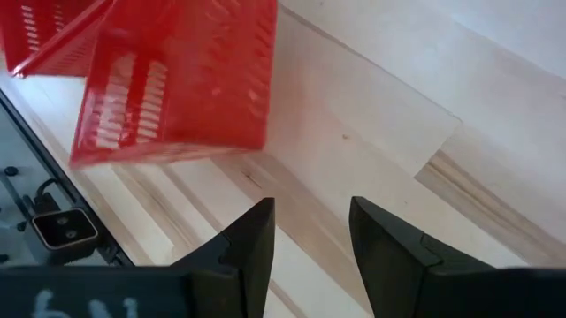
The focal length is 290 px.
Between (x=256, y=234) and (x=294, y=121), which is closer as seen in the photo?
(x=256, y=234)

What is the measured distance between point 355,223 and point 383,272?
0.85 inches

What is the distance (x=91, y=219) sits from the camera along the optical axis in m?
0.30

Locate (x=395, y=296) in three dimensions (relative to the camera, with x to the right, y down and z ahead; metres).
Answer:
(0.027, 0.033, 0.069)

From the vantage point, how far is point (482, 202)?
164mm

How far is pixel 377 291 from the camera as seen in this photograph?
8.0 centimetres

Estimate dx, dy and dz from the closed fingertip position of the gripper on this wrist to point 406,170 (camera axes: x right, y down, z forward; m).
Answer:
(0.066, -0.013, 0.072)

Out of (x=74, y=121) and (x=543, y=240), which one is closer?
(x=543, y=240)

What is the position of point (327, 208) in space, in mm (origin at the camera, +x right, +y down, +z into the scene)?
(30, 33, 202)

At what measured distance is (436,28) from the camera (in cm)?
17.2

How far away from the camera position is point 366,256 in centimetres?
8.7

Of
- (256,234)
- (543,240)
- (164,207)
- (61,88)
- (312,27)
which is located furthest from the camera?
(61,88)

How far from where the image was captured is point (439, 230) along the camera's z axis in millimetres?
173

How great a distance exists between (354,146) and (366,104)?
2.9 cm

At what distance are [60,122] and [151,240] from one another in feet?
0.62

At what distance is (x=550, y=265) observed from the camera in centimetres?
15.2

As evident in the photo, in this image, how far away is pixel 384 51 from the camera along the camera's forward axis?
18.5cm

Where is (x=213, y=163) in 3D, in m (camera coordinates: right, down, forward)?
(-0.061, 0.003, 0.242)

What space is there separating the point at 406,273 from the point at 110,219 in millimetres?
317

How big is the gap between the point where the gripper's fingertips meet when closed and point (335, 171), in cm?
9.4

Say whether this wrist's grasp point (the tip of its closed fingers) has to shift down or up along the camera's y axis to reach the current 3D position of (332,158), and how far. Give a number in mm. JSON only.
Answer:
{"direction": "up", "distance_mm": 20}

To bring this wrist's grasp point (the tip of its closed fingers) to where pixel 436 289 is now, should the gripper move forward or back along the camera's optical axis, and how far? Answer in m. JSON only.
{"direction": "back", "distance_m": 0.056}

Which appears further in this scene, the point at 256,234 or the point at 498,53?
the point at 498,53

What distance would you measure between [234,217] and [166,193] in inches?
3.03

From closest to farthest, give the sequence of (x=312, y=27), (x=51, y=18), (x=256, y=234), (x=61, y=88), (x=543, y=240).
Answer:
(x=256, y=234) < (x=543, y=240) < (x=312, y=27) < (x=51, y=18) < (x=61, y=88)

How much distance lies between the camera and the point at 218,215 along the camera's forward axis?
0.24 m

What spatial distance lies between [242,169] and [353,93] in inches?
4.04
